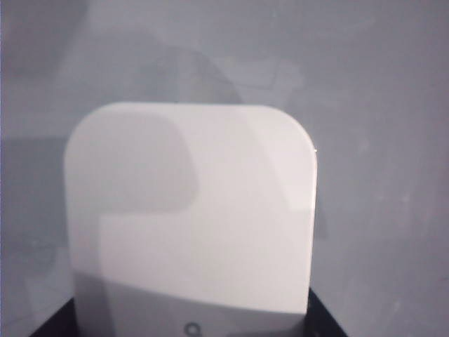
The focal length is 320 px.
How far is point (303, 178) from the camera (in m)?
0.080
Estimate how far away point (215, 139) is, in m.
0.079
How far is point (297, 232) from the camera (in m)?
0.080
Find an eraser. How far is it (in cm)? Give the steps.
Position in the image: (190, 211)
Edge pixels: (66, 219), (313, 219)
Apparent span = 313 − 66 = 247 px
Real span ≈ 6.0 cm
Distance from the camera = focal length × real span ÷ apparent span = 320 × 6.0 ÷ 247 = 7.8 cm
